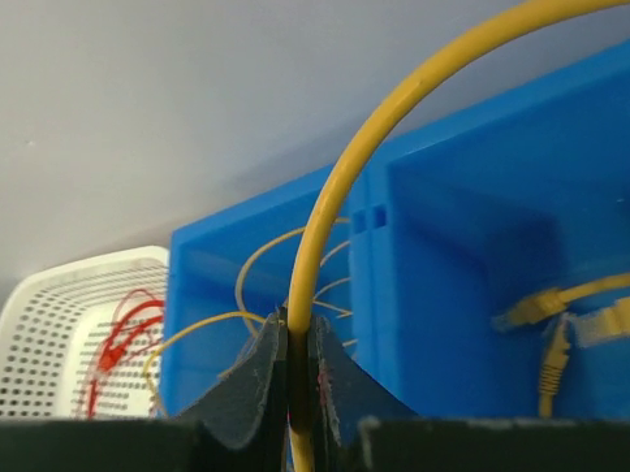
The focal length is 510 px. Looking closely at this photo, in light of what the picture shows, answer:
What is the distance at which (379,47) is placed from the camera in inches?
9.55

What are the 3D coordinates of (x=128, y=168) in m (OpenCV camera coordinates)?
(-0.124, -0.045, 0.338)

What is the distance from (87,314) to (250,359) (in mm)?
536

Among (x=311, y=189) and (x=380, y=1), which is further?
(x=311, y=189)

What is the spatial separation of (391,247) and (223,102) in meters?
0.125

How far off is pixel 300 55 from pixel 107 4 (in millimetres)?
87

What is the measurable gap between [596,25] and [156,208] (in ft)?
1.003

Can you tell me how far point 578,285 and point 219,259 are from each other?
21.7 centimetres

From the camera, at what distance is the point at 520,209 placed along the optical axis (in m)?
0.280

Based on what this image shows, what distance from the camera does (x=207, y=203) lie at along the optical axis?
15.22 inches

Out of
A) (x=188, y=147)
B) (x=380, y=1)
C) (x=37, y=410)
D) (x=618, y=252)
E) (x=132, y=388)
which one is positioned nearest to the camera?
(x=380, y=1)

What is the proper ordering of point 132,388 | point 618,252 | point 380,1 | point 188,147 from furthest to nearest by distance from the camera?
point 132,388
point 188,147
point 618,252
point 380,1

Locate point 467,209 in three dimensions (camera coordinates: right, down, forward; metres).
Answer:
(0.083, -0.014, 0.277)

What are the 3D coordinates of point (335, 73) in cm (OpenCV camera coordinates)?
(1.0, -8.1, 25.8)

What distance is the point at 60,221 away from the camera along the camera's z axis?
0.415 m

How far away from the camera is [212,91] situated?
0.269 metres

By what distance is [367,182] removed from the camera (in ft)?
0.795

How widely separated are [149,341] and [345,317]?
240 mm

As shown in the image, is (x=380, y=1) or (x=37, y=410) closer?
(x=380, y=1)

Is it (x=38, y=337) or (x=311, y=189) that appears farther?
(x=38, y=337)

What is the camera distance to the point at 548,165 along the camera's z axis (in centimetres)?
23.6

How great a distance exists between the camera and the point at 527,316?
27.4cm

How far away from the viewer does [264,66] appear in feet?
0.831
